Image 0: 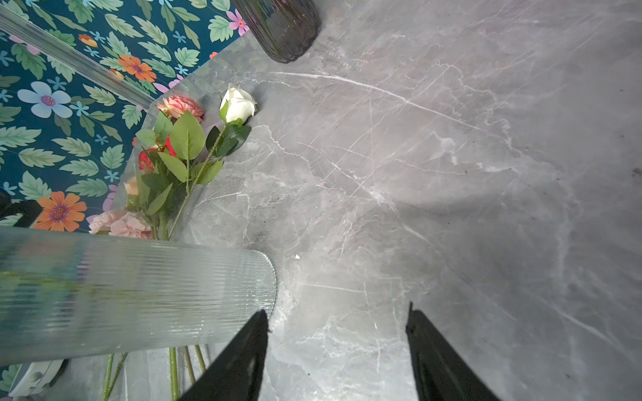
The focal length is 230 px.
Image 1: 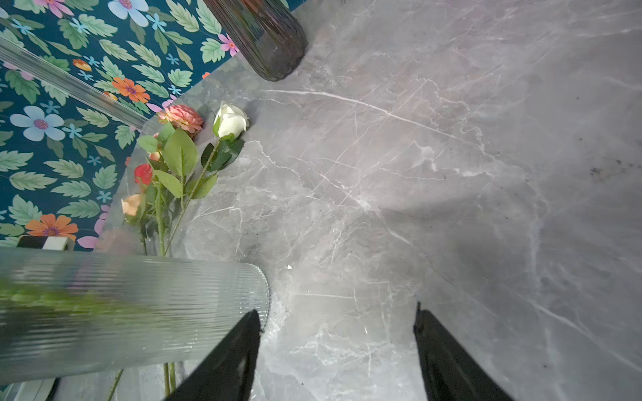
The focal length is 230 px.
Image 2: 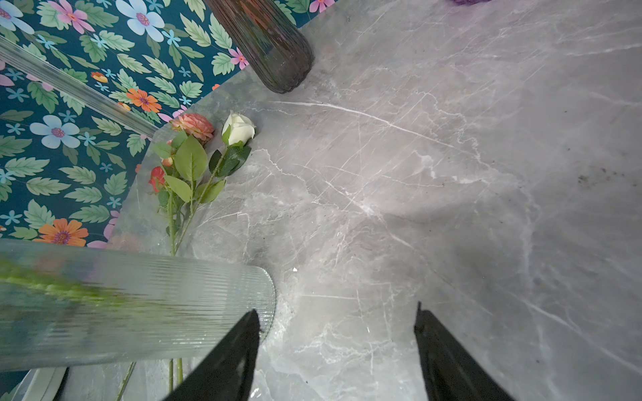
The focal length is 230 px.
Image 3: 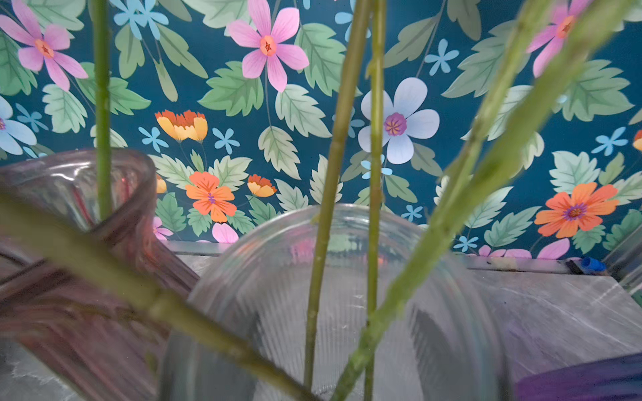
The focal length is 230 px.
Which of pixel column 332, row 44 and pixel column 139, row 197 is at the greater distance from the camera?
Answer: Pixel column 332, row 44
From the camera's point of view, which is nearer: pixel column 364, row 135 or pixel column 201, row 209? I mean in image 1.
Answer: Pixel column 364, row 135
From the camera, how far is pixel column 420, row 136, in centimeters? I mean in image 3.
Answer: 25.5 cm
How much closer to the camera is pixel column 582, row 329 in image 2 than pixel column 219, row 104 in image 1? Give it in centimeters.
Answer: 35.3 cm
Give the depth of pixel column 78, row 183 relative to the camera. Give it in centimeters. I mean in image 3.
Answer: 11.7 cm
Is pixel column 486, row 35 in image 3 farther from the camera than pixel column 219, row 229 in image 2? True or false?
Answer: False
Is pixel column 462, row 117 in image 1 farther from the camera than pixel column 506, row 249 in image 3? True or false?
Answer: False
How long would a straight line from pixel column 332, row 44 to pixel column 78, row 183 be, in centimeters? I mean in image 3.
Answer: 20.5 cm
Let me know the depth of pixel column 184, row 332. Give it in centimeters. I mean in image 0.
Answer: 17.5 cm
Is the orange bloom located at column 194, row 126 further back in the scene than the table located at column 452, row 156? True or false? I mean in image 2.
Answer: True
